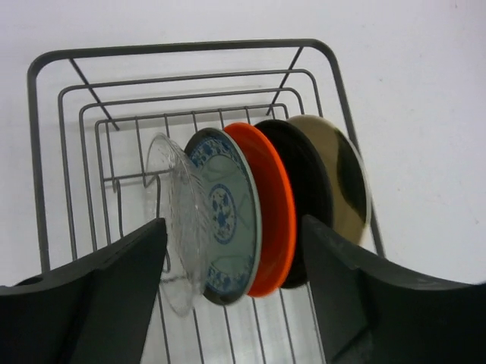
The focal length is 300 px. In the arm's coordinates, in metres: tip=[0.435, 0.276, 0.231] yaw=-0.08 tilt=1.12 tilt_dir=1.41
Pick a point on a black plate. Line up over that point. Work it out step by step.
Black plate: pixel (299, 155)
Spot straight below the gripper: (216, 238)
Error right in the image ≈ 0.057 m
Error up in the image ≈ 0.059 m
Image right, in the arm's axes = (cos(yaw), sin(yaw)) = (cos(-0.08), sin(-0.08)) = (0.997, -0.080)
Image up, in the arm's axes = (-sin(yaw), cos(yaw)) = (0.080, 0.997)
Move = error right · image right + error up · image up = 0.057 · (0.997, -0.080) + 0.059 · (0.080, 0.997) = (0.062, 0.054) m
Goal = tip + move = (0.435, 0.276) + (0.062, 0.054) = (0.497, 0.330) m
Length of the move = √(0.062² + 0.054²) = 0.082 m
Lined up to begin with (within 0.02 m)? 0.082 ≥ 0.02, so no
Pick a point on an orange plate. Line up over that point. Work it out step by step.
Orange plate: pixel (279, 221)
Spot straight below the gripper: (216, 238)
Error right in the image ≈ 0.039 m
Error up in the image ≈ 0.008 m
Image right, in the arm's axes = (cos(yaw), sin(yaw)) = (cos(-0.08), sin(-0.08)) = (0.997, -0.080)
Image up, in the arm's axes = (-sin(yaw), cos(yaw)) = (0.080, 0.997)
Move = error right · image right + error up · image up = 0.039 · (0.997, -0.080) + 0.008 · (0.080, 0.997) = (0.040, 0.005) m
Goal = tip + move = (0.435, 0.276) + (0.040, 0.005) = (0.475, 0.281) m
Length of the move = √(0.040² + 0.005²) = 0.040 m
Lined up to begin with (within 0.02 m)? 0.040 ≥ 0.02, so no
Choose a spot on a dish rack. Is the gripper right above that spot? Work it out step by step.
Dish rack: pixel (78, 105)
Spot straight below the gripper: (216, 238)
Error right in the image ≈ -0.150 m
Error up in the image ≈ 0.145 m
Image right, in the arm's axes = (cos(yaw), sin(yaw)) = (cos(-0.08), sin(-0.08)) = (0.997, -0.080)
Image up, in the arm's axes = (-sin(yaw), cos(yaw)) = (0.080, 0.997)
Move = error right · image right + error up · image up = -0.150 · (0.997, -0.080) + 0.145 · (0.080, 0.997) = (-0.138, 0.157) m
Goal = tip + move = (0.435, 0.276) + (-0.138, 0.157) = (0.297, 0.433) m
Length of the move = √((-0.138)² + 0.157²) = 0.209 m
Lined up (within 0.02 m)? 0.209 ≥ 0.02, so no
